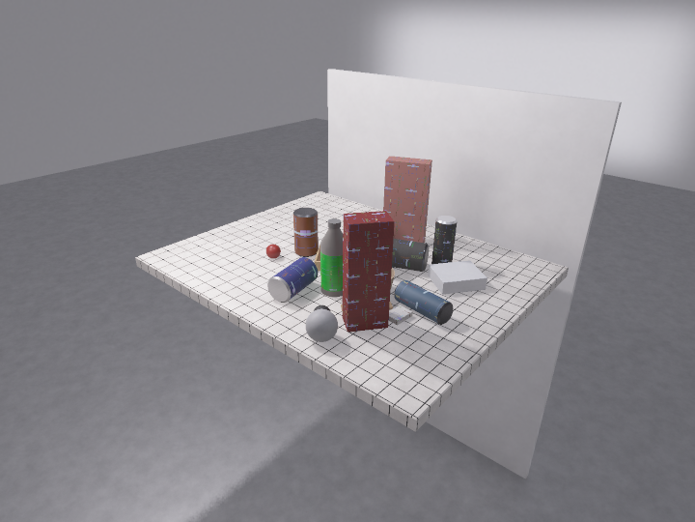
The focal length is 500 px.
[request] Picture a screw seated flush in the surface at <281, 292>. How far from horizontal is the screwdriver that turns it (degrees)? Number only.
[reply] 0
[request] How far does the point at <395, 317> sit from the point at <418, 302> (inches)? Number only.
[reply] 2.4
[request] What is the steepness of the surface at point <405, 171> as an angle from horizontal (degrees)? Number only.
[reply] 90
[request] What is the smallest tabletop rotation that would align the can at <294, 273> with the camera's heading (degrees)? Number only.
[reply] 29
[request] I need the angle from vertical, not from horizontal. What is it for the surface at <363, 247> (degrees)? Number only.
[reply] 0
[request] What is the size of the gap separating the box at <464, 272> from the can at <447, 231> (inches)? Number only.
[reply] 0.8
